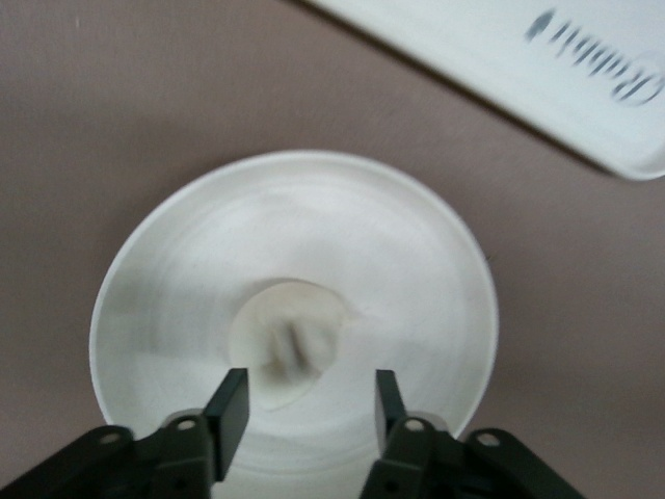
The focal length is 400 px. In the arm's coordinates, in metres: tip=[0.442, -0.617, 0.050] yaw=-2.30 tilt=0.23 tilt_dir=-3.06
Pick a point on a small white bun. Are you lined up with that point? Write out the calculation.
Small white bun: pixel (286, 337)
Spot straight below the gripper: (300, 352)
Error right in the image ≈ -0.007 m
Error up in the image ≈ 0.010 m
Image right, in the arm's axes = (cos(yaw), sin(yaw)) = (cos(-2.30), sin(-2.30)) = (-0.666, -0.746)
Image up, in the arm's axes = (-sin(yaw), cos(yaw)) = (0.746, -0.666)
Move = error right · image right + error up · image up = -0.007 · (-0.666, -0.746) + 0.010 · (0.746, -0.666) = (0.012, -0.001) m
Target = tip + move = (0.442, -0.617) + (0.012, -0.001) = (0.454, -0.618) m
Distance to move = √(0.012² + (-0.001)²) = 0.012 m
Lined up (within 0.02 m)? 0.012 < 0.02, so yes
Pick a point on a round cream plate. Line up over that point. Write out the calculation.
Round cream plate: pixel (167, 261)
Spot straight below the gripper: (300, 352)
Error right in the image ≈ -0.059 m
Error up in the image ≈ 0.054 m
Image right, in the arm's axes = (cos(yaw), sin(yaw)) = (cos(-2.30), sin(-2.30)) = (-0.666, -0.746)
Image up, in the arm's axes = (-sin(yaw), cos(yaw)) = (0.746, -0.666)
Move = error right · image right + error up · image up = -0.059 · (-0.666, -0.746) + 0.054 · (0.746, -0.666) = (0.080, 0.008) m
Target = tip + move = (0.442, -0.617) + (0.080, 0.008) = (0.522, -0.609) m
Distance to move = √(0.080² + 0.008²) = 0.080 m
Lined up before moving (within 0.02 m)? 0.080 ≥ 0.02, so no
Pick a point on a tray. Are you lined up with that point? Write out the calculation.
Tray: pixel (520, 53)
Spot straight below the gripper: (300, 352)
Error right in the image ≈ 0.112 m
Error up in the image ≈ 0.145 m
Image right, in the arm's axes = (cos(yaw), sin(yaw)) = (cos(-2.30), sin(-2.30)) = (-0.666, -0.746)
Image up, in the arm's axes = (-sin(yaw), cos(yaw)) = (0.746, -0.666)
Move = error right · image right + error up · image up = 0.112 · (-0.666, -0.746) + 0.145 · (0.746, -0.666) = (0.034, -0.180) m
Target = tip + move = (0.442, -0.617) + (0.034, -0.180) = (0.476, -0.797) m
Distance to move = √(0.034² + (-0.180)²) = 0.183 m
Lined up (within 0.02 m)? 0.183 ≥ 0.02, so no
